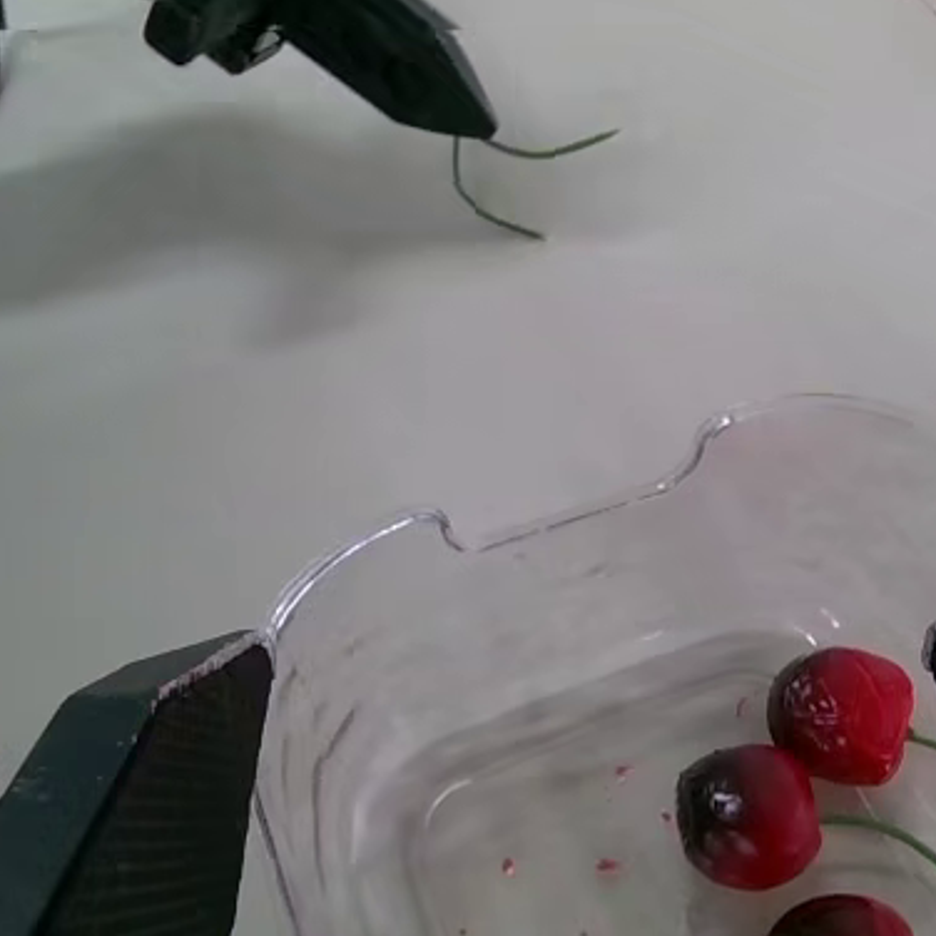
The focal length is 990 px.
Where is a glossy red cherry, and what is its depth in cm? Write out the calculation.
Location: (745, 802)
Edges: (732, 750), (762, 889)
Size in pixels = √((762 - 732)² + (889 - 750)²) = 142 px
True size ≈ 2.9 cm
Depth = focal length × true size / size in pixels = 990 × 2.9 / 142 = 20.2 cm
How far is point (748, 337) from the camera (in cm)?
30.1
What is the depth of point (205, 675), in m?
0.083
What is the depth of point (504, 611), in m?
0.252
